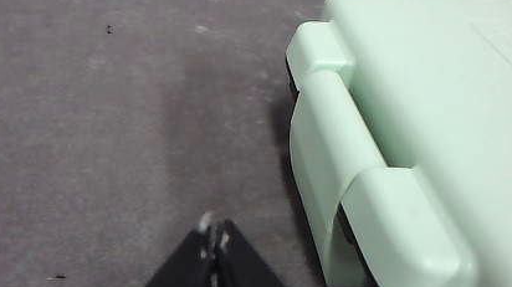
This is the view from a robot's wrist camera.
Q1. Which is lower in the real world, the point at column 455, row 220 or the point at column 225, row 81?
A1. It's the point at column 225, row 81.

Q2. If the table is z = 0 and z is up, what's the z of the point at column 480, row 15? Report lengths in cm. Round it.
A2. Its height is 9cm.

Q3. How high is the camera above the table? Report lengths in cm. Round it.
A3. It's 20cm up.

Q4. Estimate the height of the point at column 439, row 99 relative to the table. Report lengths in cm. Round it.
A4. It's 8cm up.

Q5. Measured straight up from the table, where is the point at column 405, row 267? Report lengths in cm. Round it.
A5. It's 7cm up.

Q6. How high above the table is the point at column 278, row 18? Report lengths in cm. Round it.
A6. It's 0cm up.

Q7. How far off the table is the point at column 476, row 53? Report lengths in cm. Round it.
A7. Its height is 9cm.

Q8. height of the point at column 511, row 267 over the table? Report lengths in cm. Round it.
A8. Its height is 8cm.

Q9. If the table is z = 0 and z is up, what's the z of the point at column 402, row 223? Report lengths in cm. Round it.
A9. Its height is 8cm.

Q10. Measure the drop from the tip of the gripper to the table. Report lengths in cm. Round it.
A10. The tips are 11cm up.

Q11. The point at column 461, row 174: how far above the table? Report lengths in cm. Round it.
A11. Its height is 8cm.

